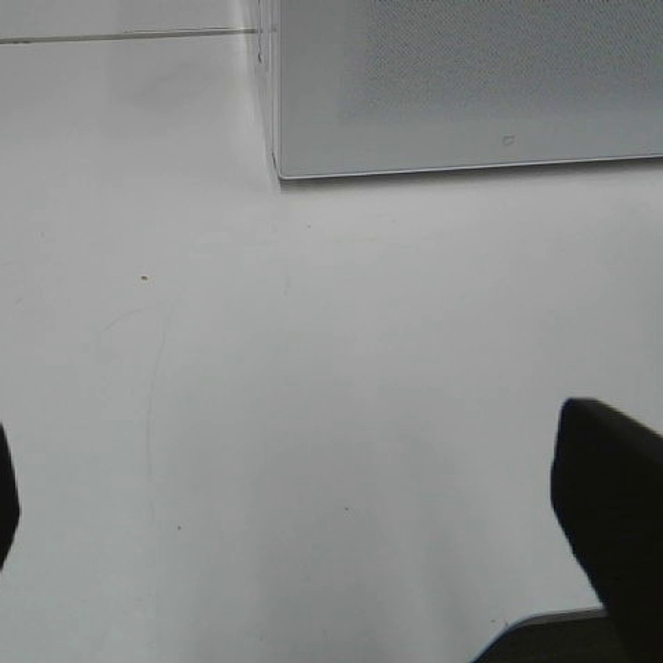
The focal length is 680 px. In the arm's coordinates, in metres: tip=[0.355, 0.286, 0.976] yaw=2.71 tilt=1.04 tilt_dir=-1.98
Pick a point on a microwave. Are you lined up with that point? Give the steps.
Microwave: at (379, 86)
Going straight down, the gripper lands: below the picture
Gap right in the picture ≈ 0.064 m
Gap up in the picture ≈ 0.361 m
Picture right, in the arm's axes = (cos(yaw), sin(yaw)) = (cos(2.71), sin(2.71)) = (-0.908, 0.418)
Picture up, in the arm's axes = (-sin(yaw), cos(yaw)) = (-0.418, -0.908)
Move = gap right × picture right + gap up × picture up = 0.064 × (-0.908, 0.418) + 0.361 × (-0.418, -0.908) = (-0.209, -0.301) m
Target = tip + move = (0.355, 0.286) + (-0.209, -0.301) = (0.146, -0.015) m
Length of the move = √((-0.209)² + (-0.301)²) = 0.366 m
Lined up (within 0.02 m)? 0.366 ≥ 0.02, so no
